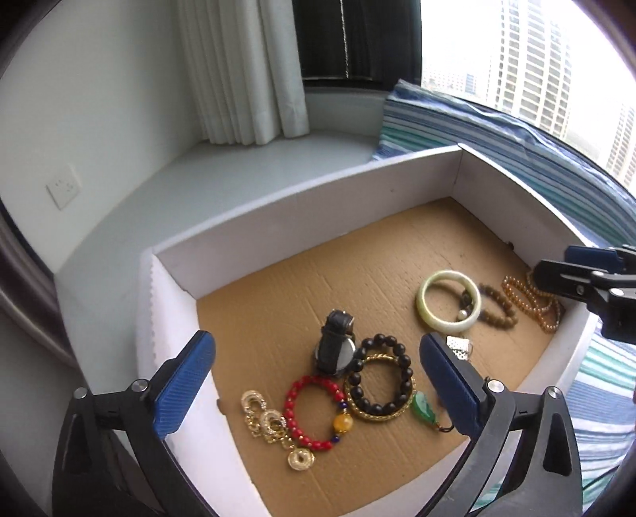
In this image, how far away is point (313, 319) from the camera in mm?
229

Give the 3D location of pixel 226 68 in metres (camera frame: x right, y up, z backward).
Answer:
(-0.226, 0.493, -0.444)

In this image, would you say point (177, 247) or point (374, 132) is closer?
point (177, 247)

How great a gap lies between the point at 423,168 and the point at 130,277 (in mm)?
453

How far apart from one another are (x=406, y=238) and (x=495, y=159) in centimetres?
35.5

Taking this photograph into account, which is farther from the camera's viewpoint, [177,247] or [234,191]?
[234,191]

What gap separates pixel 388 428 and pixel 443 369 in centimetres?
11.7

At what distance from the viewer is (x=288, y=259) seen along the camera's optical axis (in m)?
0.281

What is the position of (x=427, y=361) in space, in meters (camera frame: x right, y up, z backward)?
(0.049, -0.043, -0.094)

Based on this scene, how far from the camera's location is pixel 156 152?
60.5cm

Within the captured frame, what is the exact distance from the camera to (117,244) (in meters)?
0.367

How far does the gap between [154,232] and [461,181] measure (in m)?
0.524

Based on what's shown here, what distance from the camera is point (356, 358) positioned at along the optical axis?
7.52 inches

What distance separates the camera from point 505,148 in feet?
1.208

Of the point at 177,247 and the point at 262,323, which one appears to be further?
the point at 262,323

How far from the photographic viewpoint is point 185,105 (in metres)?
0.587

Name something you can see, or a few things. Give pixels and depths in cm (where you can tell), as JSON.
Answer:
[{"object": "white box", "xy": [302, 207]}, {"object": "green pendant", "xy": [423, 410], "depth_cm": 15.7}, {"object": "black bead bracelet", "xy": [380, 376]}, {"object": "black watch", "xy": [334, 350], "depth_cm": 17.3}, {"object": "red bead bracelet", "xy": [314, 414]}, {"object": "white curtain", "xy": [239, 72], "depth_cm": 45.1}]

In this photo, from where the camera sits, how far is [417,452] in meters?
0.136
